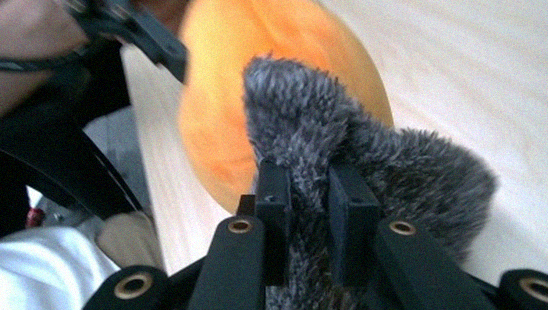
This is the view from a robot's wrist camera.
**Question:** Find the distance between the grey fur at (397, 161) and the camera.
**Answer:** 9.5 cm

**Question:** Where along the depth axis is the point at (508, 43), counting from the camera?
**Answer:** 24.2 cm

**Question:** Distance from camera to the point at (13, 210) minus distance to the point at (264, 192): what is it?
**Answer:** 94.4 cm

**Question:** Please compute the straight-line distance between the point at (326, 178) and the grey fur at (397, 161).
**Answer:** 2.5 cm

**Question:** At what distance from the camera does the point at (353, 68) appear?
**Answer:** 11.9 cm

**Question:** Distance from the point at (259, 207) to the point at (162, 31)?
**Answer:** 11.0 cm

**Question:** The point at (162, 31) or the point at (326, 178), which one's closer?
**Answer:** The point at (326, 178)

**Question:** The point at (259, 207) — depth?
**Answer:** 7.2 cm

